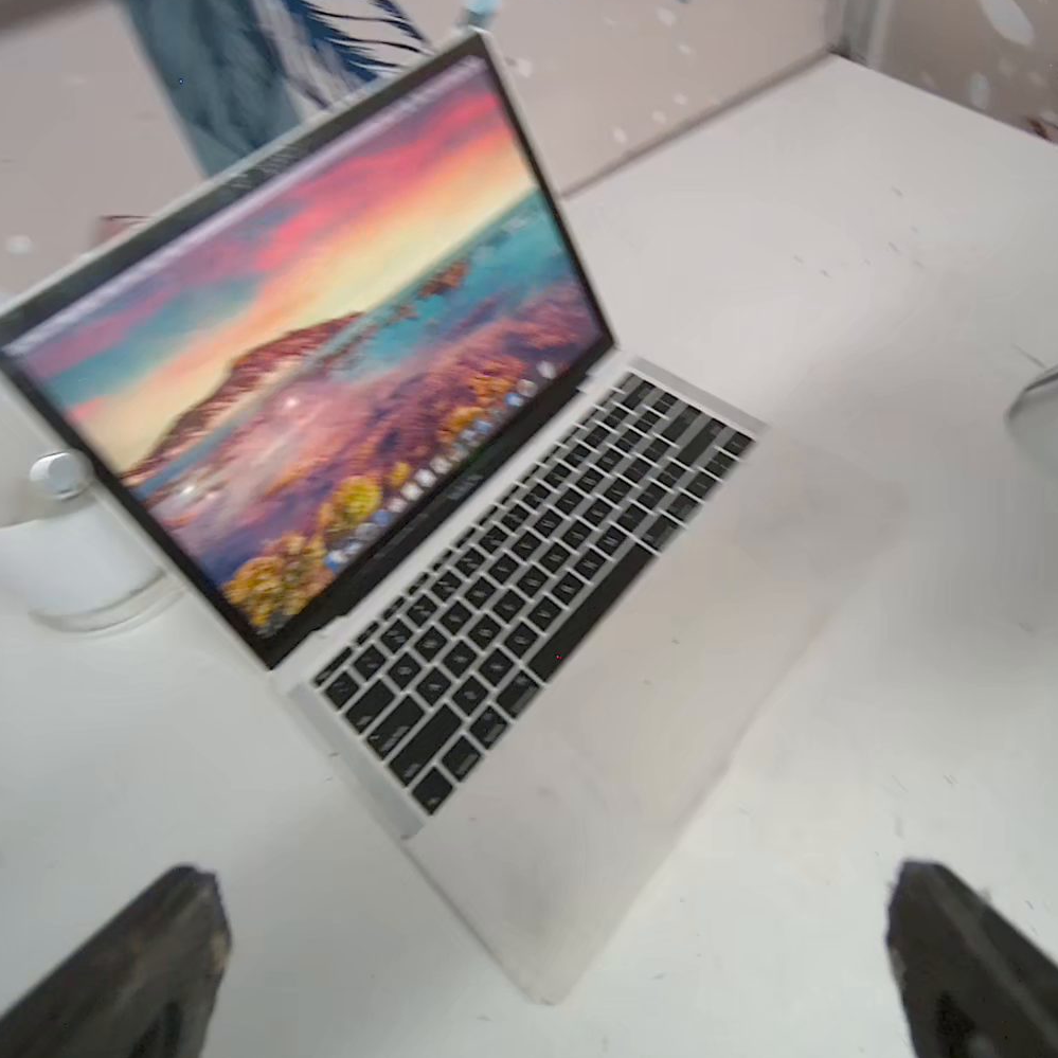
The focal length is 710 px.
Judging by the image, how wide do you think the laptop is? 35.3 cm.
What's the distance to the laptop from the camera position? 41.8 cm.
